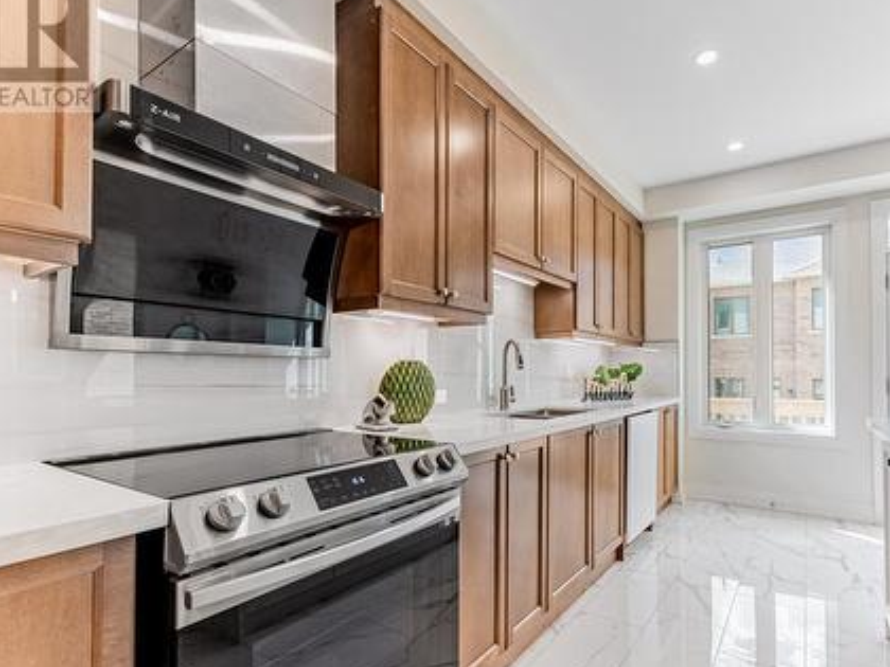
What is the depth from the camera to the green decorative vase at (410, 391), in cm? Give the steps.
Edge pixels: (408, 359), (408, 424)
Physical span parallel to the image plane ≈ 25.9 cm
Apparent span = 424 - 359 = 65 px
Focal length ≈ 520 px
Depth = focal length × physical span / apparent span = 520 × 25.9 / 65 = 207.2 cm
